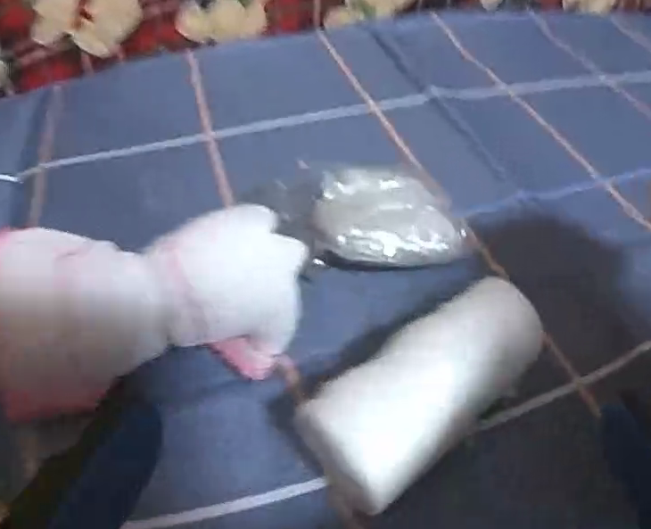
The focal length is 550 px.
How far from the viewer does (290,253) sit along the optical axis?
0.156m

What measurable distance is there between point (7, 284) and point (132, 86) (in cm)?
21.3

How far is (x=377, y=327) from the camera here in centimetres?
19.0

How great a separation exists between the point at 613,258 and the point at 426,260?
87 millimetres

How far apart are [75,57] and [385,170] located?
0.776ft

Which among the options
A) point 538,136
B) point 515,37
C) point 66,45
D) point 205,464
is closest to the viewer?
point 205,464

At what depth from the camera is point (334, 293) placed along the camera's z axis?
0.657 ft

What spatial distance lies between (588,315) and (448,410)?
88 mm

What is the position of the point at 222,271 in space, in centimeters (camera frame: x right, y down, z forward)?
(-2.8, 0.2, 14.8)

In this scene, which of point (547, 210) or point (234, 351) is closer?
point (234, 351)

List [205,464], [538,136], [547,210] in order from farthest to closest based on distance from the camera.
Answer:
[538,136]
[547,210]
[205,464]

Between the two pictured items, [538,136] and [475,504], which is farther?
[538,136]

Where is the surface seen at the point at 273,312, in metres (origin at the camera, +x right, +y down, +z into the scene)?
(-0.015, 0.014, 0.158)

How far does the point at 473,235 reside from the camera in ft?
0.726

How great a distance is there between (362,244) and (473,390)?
0.234 feet

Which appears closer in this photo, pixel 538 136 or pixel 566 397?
pixel 566 397

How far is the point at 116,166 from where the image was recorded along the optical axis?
25.3 cm

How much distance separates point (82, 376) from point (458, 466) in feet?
0.369

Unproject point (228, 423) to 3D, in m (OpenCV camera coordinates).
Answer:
(-0.031, 0.050, 0.165)

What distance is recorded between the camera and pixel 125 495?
0.311 feet

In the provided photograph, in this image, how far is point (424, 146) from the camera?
0.263m

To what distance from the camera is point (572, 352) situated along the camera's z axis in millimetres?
180

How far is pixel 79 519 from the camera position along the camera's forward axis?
0.077 m
